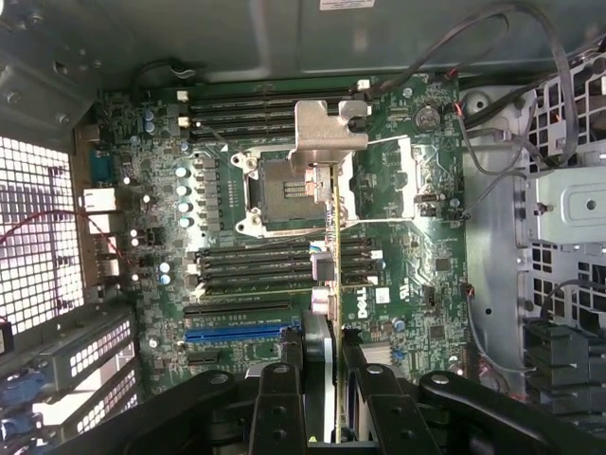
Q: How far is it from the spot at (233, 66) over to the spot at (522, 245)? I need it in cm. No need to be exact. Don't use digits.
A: Twenty-nine centimetres.
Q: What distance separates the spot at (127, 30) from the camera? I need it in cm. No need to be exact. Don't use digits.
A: Twenty-two centimetres.
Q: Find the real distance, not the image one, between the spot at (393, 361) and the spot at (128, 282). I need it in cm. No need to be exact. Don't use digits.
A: Twenty-three centimetres.
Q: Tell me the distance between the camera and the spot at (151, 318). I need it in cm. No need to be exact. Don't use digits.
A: Thirty-one centimetres.
